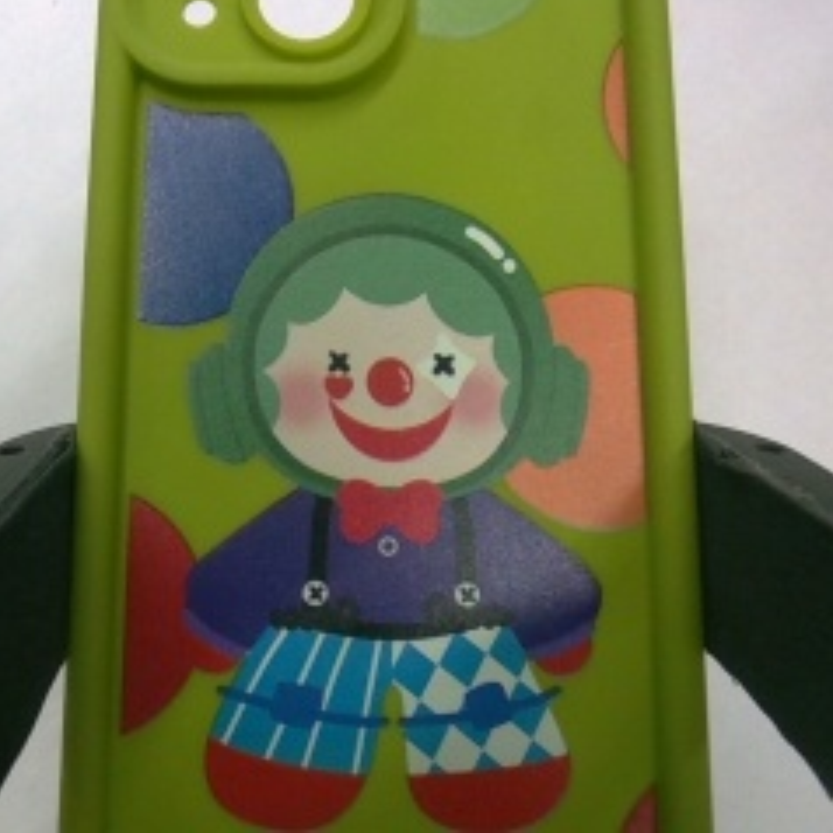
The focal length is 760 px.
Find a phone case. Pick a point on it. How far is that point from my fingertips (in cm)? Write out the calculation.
Where the fingertips would meet: pixel (380, 463), depth ≈ 11.4 cm
Phone case: pixel (390, 607), depth ≈ 8.3 cm
Forward = object depth − fingertip depth = 8.3 − 11.4 = -3.1 cm
Right of the fingertips ≈ -0.1 cm
Down from the fingertips ≈ 1.4 cm
Distance = √(forward² + right² + down²) = √((-3.1)² + (-0.1)² + 1.4²) = 3.4 cm
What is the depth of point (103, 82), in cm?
8.9
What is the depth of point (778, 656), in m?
0.073
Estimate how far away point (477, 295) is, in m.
0.086
